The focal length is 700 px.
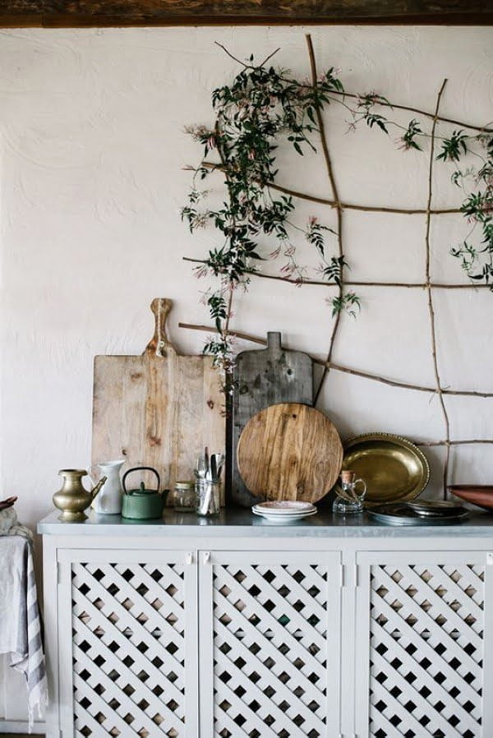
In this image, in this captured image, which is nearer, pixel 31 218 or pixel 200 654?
pixel 200 654

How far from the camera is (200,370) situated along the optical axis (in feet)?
9.91

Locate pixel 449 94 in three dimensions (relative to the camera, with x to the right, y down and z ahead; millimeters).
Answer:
(891, -1201, 3059)

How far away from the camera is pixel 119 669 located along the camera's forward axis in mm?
2633

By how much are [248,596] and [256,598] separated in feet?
0.11

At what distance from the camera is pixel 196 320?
3.07 metres

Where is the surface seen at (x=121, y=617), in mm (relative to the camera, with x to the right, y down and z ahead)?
(-473, 939, 2637)

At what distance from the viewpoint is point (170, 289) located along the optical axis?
10.1 ft

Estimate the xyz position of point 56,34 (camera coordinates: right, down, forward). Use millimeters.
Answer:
(-841, -1481, 3088)

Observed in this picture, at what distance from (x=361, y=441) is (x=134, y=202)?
1.44 meters

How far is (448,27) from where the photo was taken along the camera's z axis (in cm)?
306

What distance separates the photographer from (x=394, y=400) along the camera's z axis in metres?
3.06

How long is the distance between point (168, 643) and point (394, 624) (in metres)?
0.86

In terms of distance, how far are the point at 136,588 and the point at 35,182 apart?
1793mm

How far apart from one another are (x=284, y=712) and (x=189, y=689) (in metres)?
0.37

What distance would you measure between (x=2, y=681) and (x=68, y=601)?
2.39 ft

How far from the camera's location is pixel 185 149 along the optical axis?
121 inches

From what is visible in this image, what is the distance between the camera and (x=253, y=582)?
261 cm

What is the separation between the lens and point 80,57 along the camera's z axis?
10.1 feet
